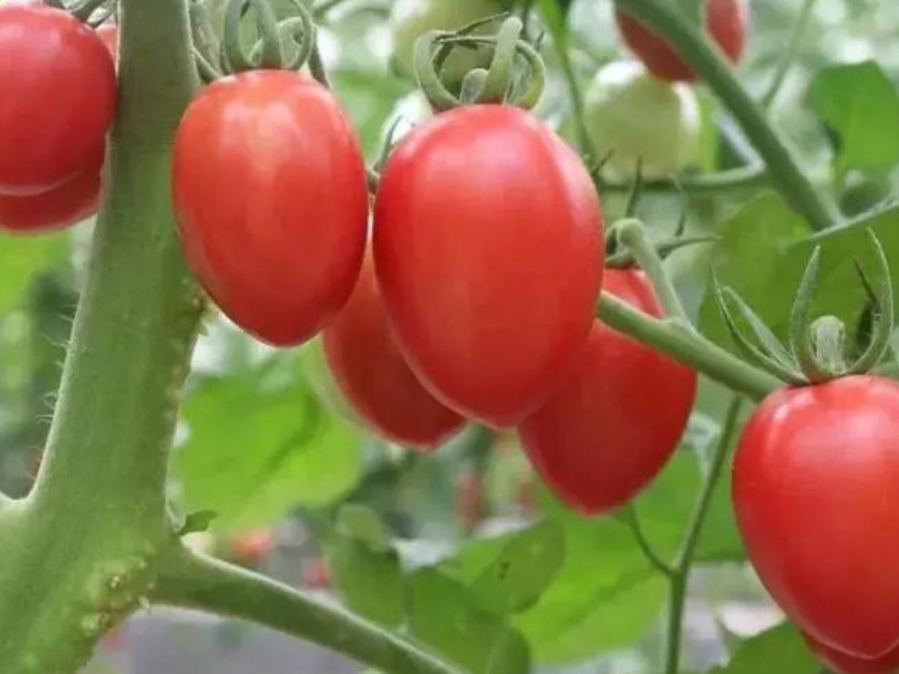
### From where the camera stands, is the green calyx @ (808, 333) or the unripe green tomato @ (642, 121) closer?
green calyx

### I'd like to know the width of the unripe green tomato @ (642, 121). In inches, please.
1.0

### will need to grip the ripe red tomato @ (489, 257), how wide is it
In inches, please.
1.1

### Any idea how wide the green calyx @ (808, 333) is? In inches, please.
0.8

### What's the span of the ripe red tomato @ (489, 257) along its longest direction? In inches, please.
1.6

